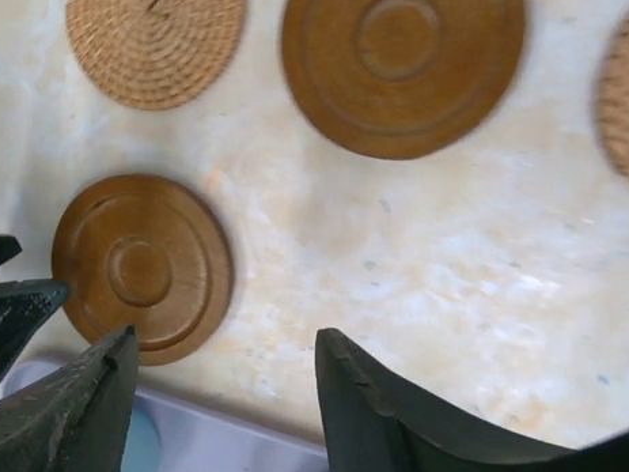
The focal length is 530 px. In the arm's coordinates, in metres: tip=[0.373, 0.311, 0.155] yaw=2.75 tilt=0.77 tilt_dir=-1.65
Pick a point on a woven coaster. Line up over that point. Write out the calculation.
Woven coaster: pixel (156, 0)
Spot straight below the gripper: (305, 264)
Error right in the picture ≈ -0.078 m
Error up in the picture ≈ 0.134 m
Picture right, in the arm's axes = (cos(yaw), sin(yaw)) = (cos(2.75), sin(2.75)) = (-0.924, 0.382)
Picture up, in the arm's axes = (-sin(yaw), cos(yaw)) = (-0.382, -0.924)
Move = error right × picture right + error up × picture up = -0.078 × (-0.924, 0.382) + 0.134 × (-0.382, -0.924) = (0.021, -0.154) m
Target = tip + move = (0.373, 0.311) + (0.021, -0.154) = (0.394, 0.157) m
Length of the move = √(0.021² + (-0.154)²) = 0.155 m
Lined up to begin with (within 0.02 m)? 0.155 ≥ 0.02, so no
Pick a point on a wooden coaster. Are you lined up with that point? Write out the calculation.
Wooden coaster: pixel (405, 23)
Spot straight below the gripper: (305, 264)
Error right in the picture ≈ 0.045 m
Error up in the picture ≈ 0.115 m
Picture right, in the arm's axes = (cos(yaw), sin(yaw)) = (cos(2.75), sin(2.75)) = (-0.924, 0.382)
Picture up, in the arm's axes = (-sin(yaw), cos(yaw)) = (-0.382, -0.924)
Move = error right × picture right + error up × picture up = 0.045 × (-0.924, 0.382) + 0.115 × (-0.382, -0.924) = (-0.086, -0.089) m
Target = tip + move = (0.373, 0.311) + (-0.086, -0.089) = (0.287, 0.222) m
Length of the move = √((-0.086)² + (-0.089)²) = 0.124 m
Lined up (within 0.02 m)? 0.124 ≥ 0.02, so no
